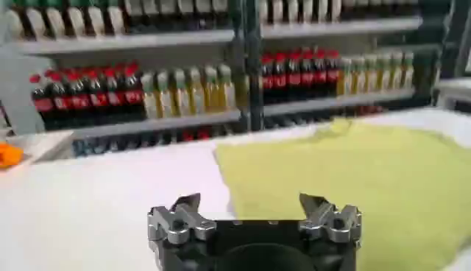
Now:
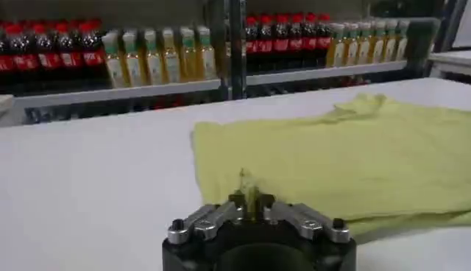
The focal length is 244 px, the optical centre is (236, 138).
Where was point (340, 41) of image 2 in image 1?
[348, 73]
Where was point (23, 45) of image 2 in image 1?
[79, 87]
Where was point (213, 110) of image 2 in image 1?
[238, 141]
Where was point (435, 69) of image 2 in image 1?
[441, 97]
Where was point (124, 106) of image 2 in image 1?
[155, 135]
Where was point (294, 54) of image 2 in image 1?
[307, 87]
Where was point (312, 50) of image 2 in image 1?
[323, 83]
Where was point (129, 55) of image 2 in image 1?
[162, 93]
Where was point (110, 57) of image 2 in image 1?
[147, 94]
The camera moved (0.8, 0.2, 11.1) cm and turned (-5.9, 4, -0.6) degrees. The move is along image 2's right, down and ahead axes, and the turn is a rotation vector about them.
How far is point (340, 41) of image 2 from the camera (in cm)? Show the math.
Match in image 1: (348, 73)
Lens distortion: small
Corrected for the turn = (348, 73) rotated by (5.9, -4, 0.6) degrees = (332, 49)
Disparity in x = 332 - 340 = -8 px, too small to triangulate
Depth by eye: about 113.8 cm
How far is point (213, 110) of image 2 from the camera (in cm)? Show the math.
Match in image 1: (238, 141)
Lens distortion: small
Corrected for the turn = (238, 141) rotated by (5.9, -4, 0.6) degrees = (221, 116)
Disparity in x = 221 - 213 = 8 px, too small to triangulate
Depth by eye: about 50.7 cm
